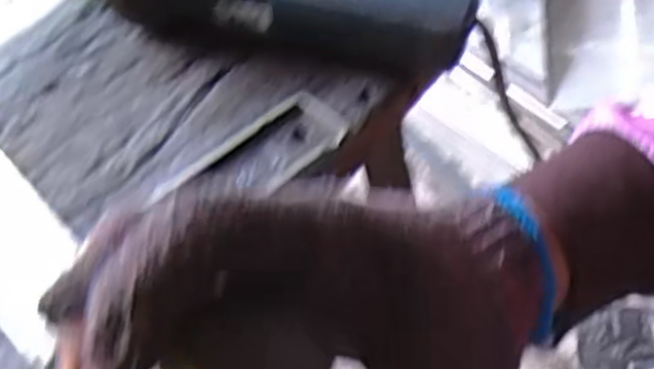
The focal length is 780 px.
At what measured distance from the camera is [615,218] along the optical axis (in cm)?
29.2

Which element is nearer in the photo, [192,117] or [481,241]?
[481,241]

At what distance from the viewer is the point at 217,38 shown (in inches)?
19.94

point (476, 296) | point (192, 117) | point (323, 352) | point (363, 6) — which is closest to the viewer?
point (323, 352)

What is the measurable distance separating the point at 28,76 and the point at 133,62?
0.06 meters

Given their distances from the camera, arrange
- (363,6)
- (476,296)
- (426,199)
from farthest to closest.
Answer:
(426,199)
(363,6)
(476,296)

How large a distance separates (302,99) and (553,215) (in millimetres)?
215

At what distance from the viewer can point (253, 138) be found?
448 mm

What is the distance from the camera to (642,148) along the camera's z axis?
0.30 meters

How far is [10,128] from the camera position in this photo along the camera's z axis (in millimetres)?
491

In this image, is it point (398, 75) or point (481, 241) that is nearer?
point (481, 241)

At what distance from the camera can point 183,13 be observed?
502 millimetres

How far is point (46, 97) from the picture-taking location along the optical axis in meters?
0.51

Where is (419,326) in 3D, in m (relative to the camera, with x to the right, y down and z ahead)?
(0.027, 0.041, 0.232)

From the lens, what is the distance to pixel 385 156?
19.42 inches

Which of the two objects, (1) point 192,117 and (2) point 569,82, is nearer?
(1) point 192,117

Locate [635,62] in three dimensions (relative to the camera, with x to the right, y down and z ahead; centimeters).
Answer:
(37.1, -14.7, 90.3)

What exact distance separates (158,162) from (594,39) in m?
0.67

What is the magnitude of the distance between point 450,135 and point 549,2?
249mm

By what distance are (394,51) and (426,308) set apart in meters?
0.25

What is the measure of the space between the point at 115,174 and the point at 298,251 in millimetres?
260

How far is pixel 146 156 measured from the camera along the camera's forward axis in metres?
0.46

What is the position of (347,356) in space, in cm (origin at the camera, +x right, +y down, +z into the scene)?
(0.6, 4.7, 21.9)
